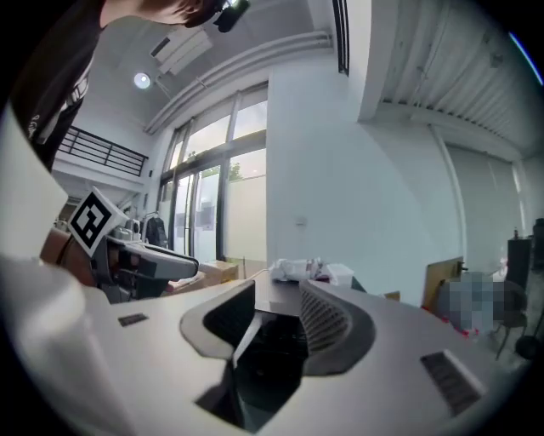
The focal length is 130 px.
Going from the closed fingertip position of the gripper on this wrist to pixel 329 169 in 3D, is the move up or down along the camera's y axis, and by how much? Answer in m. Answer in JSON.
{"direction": "up", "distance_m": 0.547}

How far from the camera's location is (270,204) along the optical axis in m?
1.408

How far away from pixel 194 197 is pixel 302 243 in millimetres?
2294

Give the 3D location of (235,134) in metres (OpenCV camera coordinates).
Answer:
(-0.812, -1.613, 2.212)

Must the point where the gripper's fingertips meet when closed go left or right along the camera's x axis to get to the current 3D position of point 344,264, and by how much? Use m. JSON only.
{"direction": "right", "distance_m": 0.642}

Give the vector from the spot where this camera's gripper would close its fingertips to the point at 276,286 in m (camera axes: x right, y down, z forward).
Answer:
(0.005, 0.295, 0.480)

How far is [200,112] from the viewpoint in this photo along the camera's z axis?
2.752 m

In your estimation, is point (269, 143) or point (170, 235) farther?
point (170, 235)

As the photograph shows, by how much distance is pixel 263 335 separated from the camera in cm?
35.7

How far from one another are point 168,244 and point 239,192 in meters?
2.110

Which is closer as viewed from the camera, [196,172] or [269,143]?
[269,143]

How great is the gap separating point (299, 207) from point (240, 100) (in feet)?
10.128

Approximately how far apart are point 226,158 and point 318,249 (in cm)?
215.2

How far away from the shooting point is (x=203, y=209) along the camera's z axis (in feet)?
7.196

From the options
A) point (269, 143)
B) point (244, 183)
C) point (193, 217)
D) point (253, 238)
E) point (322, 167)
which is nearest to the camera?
point (322, 167)

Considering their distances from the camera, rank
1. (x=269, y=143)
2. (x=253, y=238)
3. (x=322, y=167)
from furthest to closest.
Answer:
(x=253, y=238) > (x=269, y=143) > (x=322, y=167)

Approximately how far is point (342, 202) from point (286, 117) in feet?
4.473

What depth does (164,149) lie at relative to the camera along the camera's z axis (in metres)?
2.940

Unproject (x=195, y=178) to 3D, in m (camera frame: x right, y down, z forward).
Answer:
(-1.709, -0.793, 2.381)

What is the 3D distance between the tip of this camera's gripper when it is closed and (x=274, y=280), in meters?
0.645

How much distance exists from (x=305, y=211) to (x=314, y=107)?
4.669 ft

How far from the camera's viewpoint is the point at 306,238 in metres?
1.245

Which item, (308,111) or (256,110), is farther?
(256,110)

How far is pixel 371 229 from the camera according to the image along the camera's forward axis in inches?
41.22

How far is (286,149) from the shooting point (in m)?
1.438

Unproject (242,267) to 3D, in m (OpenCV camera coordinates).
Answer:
(-0.434, 0.653, 1.525)

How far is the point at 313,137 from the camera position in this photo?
1343 millimetres
